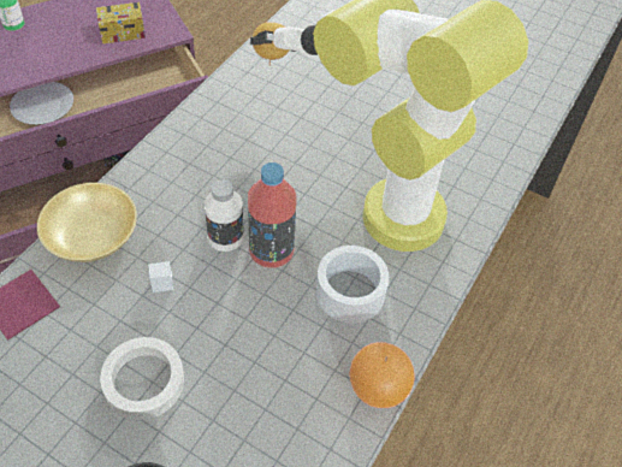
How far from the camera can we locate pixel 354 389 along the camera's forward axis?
0.945 meters

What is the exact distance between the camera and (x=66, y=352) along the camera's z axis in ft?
3.260

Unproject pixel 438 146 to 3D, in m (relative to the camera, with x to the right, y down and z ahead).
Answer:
(0.163, -0.112, 0.955)

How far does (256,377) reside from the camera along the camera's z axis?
98.6 centimetres

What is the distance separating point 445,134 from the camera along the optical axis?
3.114 feet

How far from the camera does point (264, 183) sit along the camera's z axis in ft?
3.214

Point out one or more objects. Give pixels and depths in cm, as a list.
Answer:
- bottle [272,218]: 99.8 cm

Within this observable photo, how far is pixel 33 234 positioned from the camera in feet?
5.764

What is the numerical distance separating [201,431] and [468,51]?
1.825ft

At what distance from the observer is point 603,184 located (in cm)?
227.6

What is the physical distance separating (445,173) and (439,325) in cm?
28.5

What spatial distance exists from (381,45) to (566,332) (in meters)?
1.302

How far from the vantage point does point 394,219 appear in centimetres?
110.6

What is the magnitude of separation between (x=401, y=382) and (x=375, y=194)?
1.063 feet

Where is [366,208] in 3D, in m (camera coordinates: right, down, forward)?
(0.083, -0.038, 1.124)
